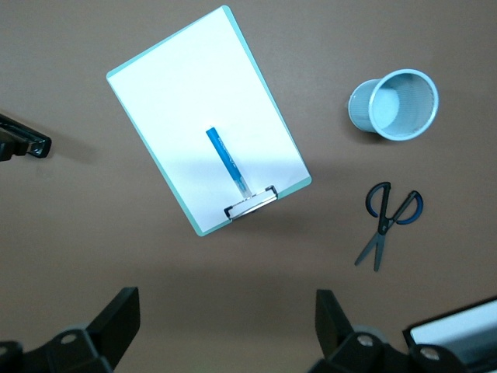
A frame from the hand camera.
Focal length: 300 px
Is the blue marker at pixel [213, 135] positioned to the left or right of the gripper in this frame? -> Left.
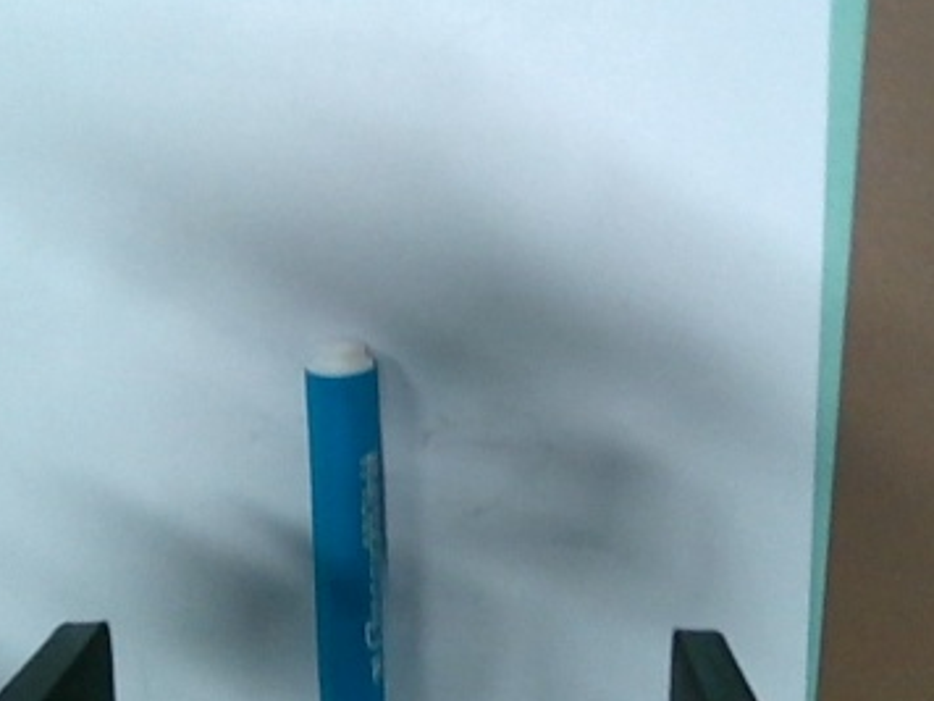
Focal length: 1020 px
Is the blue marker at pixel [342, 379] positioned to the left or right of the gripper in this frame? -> Left.
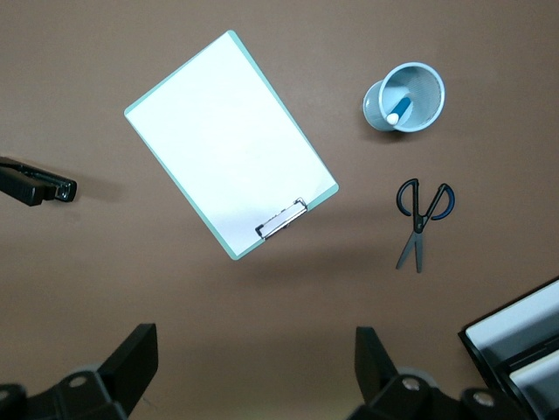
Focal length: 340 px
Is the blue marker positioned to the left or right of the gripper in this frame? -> Right.
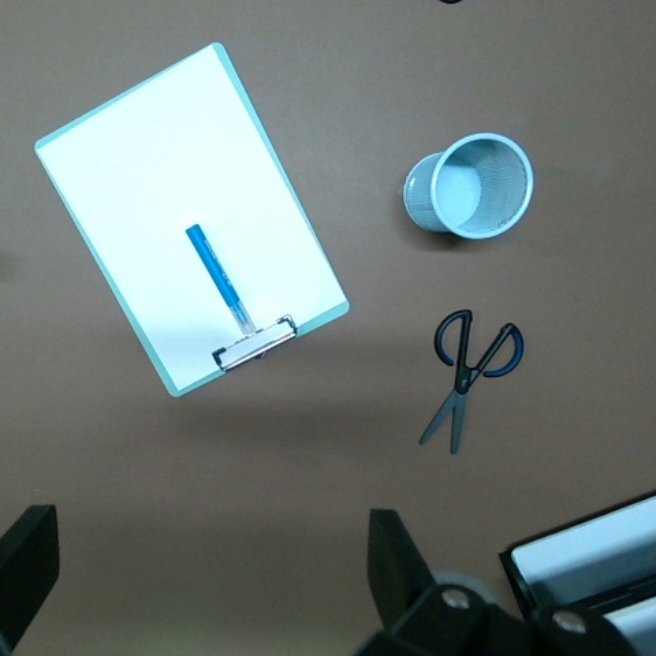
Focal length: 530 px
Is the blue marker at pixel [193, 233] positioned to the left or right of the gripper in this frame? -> Left.
